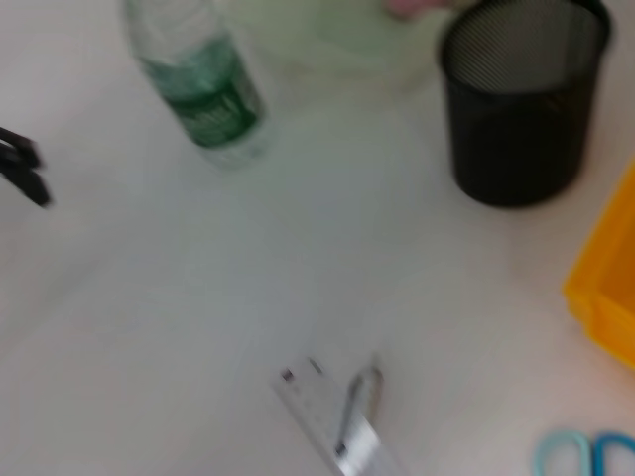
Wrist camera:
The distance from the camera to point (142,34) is 35.4 cm.
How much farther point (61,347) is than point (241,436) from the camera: 6.5 cm.
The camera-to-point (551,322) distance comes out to 32.6 cm.
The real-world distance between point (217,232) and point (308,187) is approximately 7.1 cm.
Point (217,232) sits 42.1 cm from the camera.
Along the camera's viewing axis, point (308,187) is 42.1 cm out.
